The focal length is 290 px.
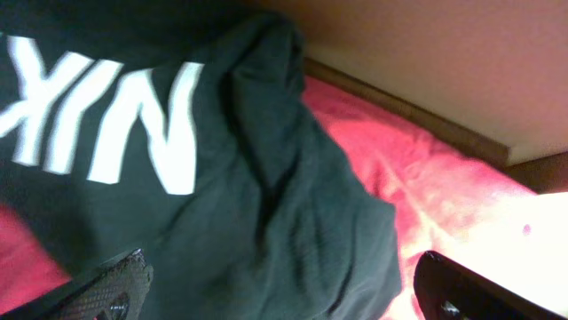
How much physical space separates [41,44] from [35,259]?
0.146 m

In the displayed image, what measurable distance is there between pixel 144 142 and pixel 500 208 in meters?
0.272

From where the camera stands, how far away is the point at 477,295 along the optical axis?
6.7 centimetres

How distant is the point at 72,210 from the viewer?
0.178m

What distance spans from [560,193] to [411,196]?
0.117 metres

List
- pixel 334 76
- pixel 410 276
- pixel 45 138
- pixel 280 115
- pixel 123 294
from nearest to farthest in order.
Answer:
pixel 123 294, pixel 280 115, pixel 45 138, pixel 410 276, pixel 334 76

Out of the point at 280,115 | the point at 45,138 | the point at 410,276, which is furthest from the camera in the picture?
the point at 410,276

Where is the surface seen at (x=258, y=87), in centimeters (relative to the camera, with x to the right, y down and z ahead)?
(-1.3, -4.1, 16.4)

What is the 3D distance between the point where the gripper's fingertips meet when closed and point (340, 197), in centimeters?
7.6

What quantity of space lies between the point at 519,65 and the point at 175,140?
0.674ft

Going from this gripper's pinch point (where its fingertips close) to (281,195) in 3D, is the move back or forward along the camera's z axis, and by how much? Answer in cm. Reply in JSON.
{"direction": "forward", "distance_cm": 7.0}

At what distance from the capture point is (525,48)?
150mm

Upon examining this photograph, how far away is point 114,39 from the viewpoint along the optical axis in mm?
201

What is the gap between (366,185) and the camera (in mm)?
227

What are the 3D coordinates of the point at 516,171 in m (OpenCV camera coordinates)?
(0.199, 0.010, 0.242)

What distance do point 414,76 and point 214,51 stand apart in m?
0.147

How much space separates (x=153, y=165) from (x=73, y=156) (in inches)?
2.03

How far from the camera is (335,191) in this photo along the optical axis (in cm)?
16.2

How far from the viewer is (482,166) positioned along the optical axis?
238mm

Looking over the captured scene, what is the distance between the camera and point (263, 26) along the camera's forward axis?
0.558ft

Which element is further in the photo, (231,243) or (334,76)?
(334,76)

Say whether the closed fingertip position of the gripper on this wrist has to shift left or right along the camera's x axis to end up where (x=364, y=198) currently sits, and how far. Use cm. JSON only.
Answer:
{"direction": "right", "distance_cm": 4.8}

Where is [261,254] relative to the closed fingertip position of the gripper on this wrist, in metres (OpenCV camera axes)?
(-0.012, 0.024, 0.082)

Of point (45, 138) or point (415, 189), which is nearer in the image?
point (45, 138)

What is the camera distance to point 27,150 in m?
0.185

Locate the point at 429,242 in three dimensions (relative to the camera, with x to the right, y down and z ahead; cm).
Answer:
(11.5, 6.4, 22.2)

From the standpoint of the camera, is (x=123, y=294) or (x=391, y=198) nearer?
(x=123, y=294)
